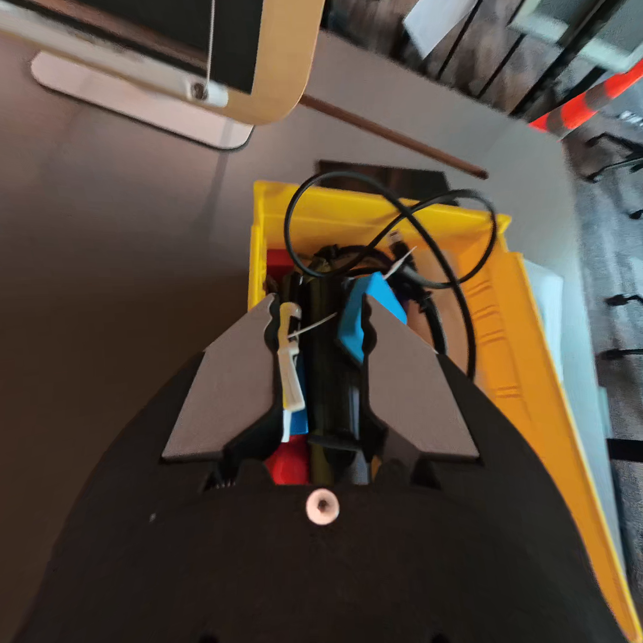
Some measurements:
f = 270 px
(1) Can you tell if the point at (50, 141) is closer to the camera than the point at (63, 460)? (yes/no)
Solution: no
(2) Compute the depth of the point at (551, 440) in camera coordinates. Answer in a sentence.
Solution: I'd estimate 18.9cm.
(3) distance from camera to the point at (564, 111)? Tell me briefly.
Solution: Maybe 107.4cm.
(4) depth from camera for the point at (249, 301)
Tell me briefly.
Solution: About 15.8cm from the camera.
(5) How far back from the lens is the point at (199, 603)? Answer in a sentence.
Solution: It's roughly 3.9cm from the lens.
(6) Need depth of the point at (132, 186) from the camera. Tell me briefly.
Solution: 27.1cm or so.
